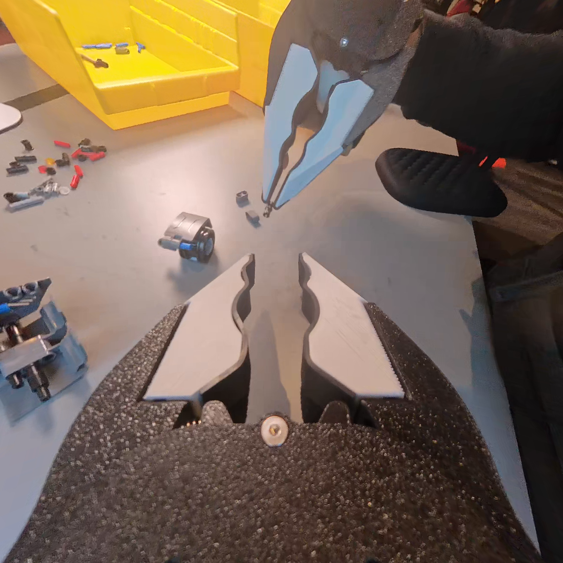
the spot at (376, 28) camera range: 15.2 centimetres.
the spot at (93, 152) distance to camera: 26.6 centimetres.
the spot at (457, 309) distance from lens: 23.2 centimetres.
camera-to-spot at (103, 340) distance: 16.6 centimetres.
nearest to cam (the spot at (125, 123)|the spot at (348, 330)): The spot at (348, 330).
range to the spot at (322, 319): 8.8 centimetres.
